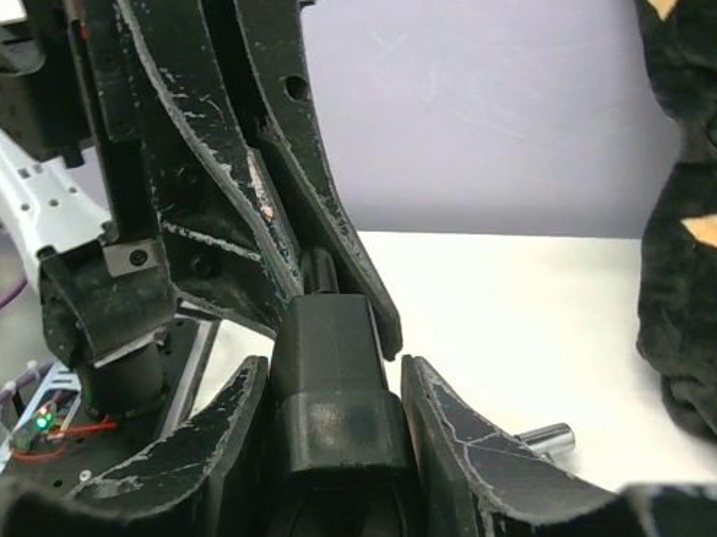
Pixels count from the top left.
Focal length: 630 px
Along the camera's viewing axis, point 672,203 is 53 centimetres out.
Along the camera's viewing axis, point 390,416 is 10 centimetres out.
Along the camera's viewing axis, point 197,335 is 57 centimetres out.
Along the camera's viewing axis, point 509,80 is 67 centimetres out.
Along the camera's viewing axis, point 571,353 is 56 centimetres out.
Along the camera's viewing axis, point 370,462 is 9 centimetres out.
